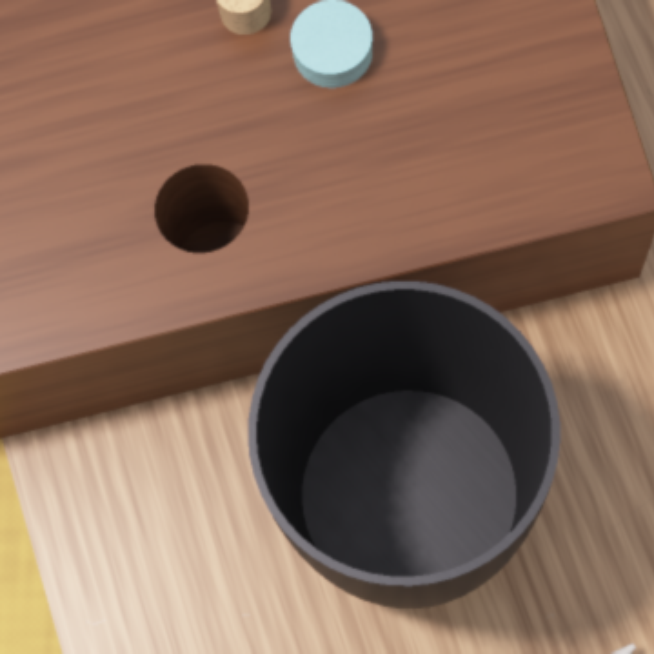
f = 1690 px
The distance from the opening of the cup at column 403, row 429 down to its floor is 73 mm.
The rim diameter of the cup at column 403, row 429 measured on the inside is 66 mm.
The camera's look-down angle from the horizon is 73°.
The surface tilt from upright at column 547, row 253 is 0°.
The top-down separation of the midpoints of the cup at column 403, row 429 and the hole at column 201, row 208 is 81 mm.
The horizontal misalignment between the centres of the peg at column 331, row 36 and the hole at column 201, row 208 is 54 mm.
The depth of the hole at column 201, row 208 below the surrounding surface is 41 mm.
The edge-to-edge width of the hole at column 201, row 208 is 24 mm.
